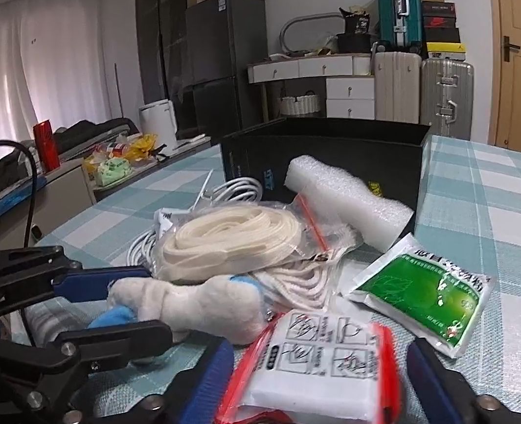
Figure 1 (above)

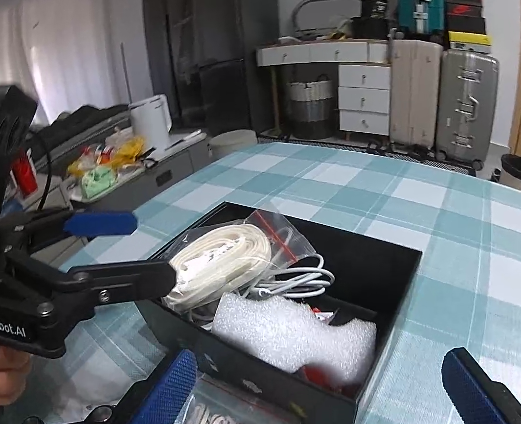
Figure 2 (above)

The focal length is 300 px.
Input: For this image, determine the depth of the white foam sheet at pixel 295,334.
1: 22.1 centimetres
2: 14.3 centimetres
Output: 2: 14.3 centimetres
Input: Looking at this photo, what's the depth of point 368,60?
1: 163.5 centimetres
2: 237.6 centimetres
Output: 1: 163.5 centimetres
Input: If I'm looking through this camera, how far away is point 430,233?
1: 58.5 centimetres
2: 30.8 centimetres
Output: 2: 30.8 centimetres
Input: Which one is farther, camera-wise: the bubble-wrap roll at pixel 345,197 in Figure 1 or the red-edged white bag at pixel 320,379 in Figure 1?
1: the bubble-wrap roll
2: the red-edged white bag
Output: 1: the bubble-wrap roll
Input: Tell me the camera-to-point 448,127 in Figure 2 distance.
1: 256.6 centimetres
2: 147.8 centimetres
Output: 2: 147.8 centimetres
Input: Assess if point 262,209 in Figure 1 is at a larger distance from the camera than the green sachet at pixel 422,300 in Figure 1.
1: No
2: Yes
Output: 2: Yes
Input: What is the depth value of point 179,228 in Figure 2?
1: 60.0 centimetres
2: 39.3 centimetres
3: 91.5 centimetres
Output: 2: 39.3 centimetres
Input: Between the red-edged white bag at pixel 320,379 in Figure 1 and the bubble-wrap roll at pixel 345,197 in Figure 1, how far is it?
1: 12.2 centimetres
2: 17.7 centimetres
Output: 1: 12.2 centimetres
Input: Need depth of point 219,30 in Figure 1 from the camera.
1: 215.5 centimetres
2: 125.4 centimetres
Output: 1: 215.5 centimetres
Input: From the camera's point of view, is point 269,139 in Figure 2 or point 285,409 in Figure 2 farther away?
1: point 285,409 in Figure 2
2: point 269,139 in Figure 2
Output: 2: point 269,139 in Figure 2
